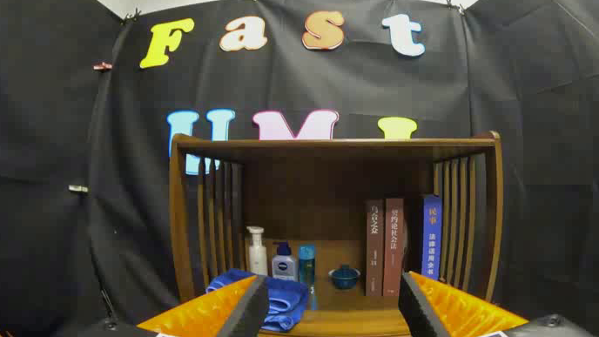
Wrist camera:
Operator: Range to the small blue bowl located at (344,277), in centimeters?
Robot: Roughly 62.3 centimeters.
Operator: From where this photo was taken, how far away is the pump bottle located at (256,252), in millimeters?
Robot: Close to 645 millimeters.
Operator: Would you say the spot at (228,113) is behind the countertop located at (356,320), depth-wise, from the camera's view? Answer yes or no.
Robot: yes
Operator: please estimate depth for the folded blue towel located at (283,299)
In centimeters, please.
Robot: Somewhere near 46.8 centimeters.
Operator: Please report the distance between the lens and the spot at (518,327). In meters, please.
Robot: Maybe 0.057 meters.
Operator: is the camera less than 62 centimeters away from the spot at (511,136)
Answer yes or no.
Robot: no
